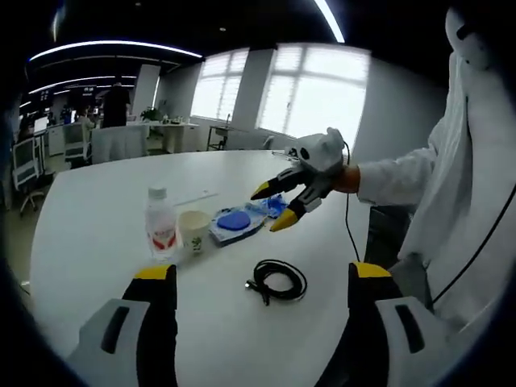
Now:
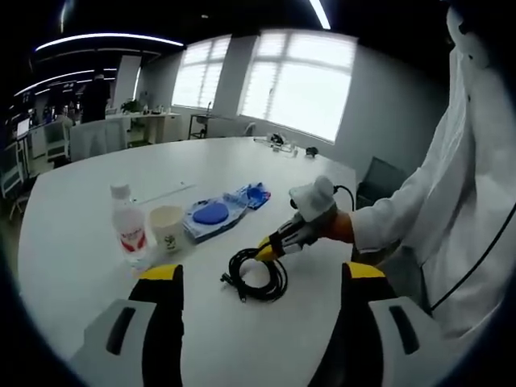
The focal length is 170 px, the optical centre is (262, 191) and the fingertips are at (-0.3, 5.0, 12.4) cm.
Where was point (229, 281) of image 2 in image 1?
[253, 286]
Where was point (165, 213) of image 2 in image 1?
[193, 217]
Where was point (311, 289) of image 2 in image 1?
[328, 294]
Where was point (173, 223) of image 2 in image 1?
[202, 226]
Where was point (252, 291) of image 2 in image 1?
[274, 295]
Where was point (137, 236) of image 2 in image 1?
[169, 235]
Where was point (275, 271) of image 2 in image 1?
[294, 276]
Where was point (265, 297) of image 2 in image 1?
[286, 301]
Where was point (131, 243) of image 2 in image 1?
[161, 241]
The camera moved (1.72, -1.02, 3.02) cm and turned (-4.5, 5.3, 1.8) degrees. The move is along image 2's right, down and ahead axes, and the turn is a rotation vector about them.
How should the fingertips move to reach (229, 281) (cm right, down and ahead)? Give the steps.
Match in image 1: (253, 286)
Lens distortion: too large to triangulate
Depth ≈ 28.0 cm
Right of the camera ≈ -6.2 cm
Down from the camera ≈ 16.7 cm
From the fingertips = (right, down, depth) − fingertips = (-6.2, 16.7, 28.0) − (-0.3, 5.0, 12.4) = (-5.9, 11.7, 15.6) cm
Between the fingers? no
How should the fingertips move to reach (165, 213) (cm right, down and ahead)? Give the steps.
Match in image 1: (193, 217)
Lens distortion: too large to triangulate
Depth ≈ 29.8 cm
Right of the camera ≈ -19.3 cm
Down from the camera ≈ 4.2 cm
From the fingertips = (right, down, depth) − fingertips = (-19.3, 4.2, 29.8) − (-0.3, 5.0, 12.4) = (-19.0, -0.8, 17.4) cm
Between the fingers? no
